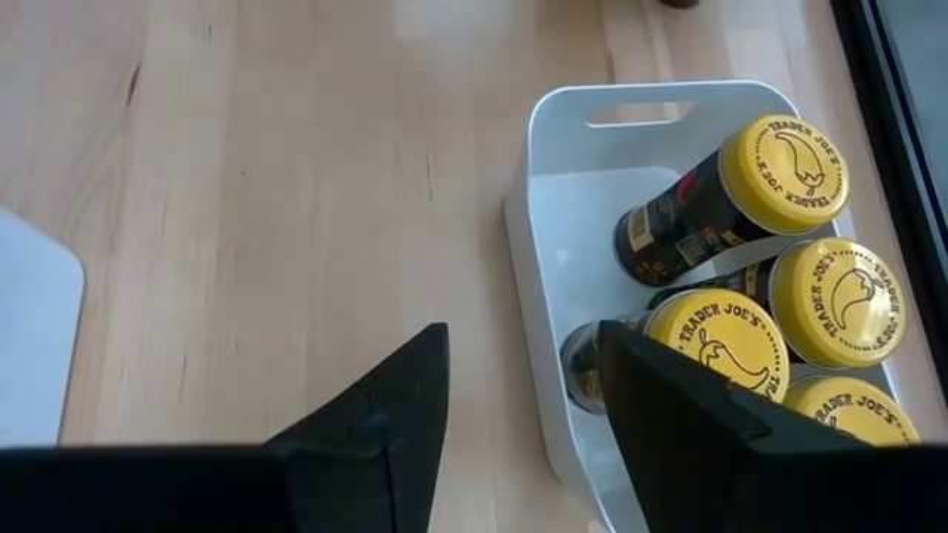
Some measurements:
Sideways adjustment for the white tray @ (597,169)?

0.064 metres right

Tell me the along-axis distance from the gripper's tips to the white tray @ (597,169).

0.198 metres

